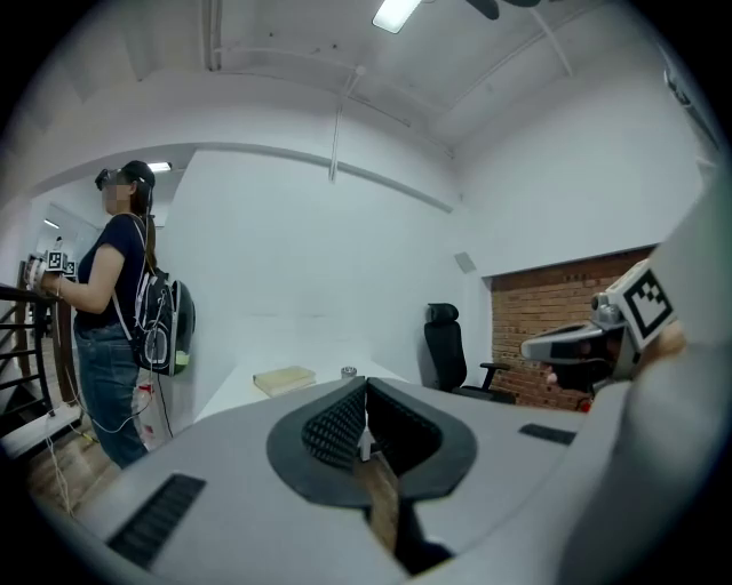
Q1. Which one is more distant from the lens: the point at (329, 269) or the point at (507, 251)? Return JSON.
A1. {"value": "point at (507, 251)"}

Q2. Which one is more distant from the lens: the point at (450, 264) or the point at (276, 363)? Return JSON.
A2. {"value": "point at (450, 264)"}

Q3. What's the distance from my viewpoint to the point at (355, 222), in cm? No need to be exact. Return JSON.
A3. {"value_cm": 118}

Q4. distance from the point at (355, 222) to the point at (381, 191), in cm? No need to be exact. Return JSON.
A4. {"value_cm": 43}

Q5. Say whether the point at (381, 191) is located less than 100 centimetres from the camera that shot this. Return JSON.
A5. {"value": false}

Q6. Checking: how far is the point at (507, 251) from the point at (276, 363), in cm? No need to be exact. Return JSON.
A6. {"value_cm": 201}

Q7. Guess how far the point at (398, 274) is from the lens. Answer in cm. No need to be exact. Return JSON.
A7. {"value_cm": 129}

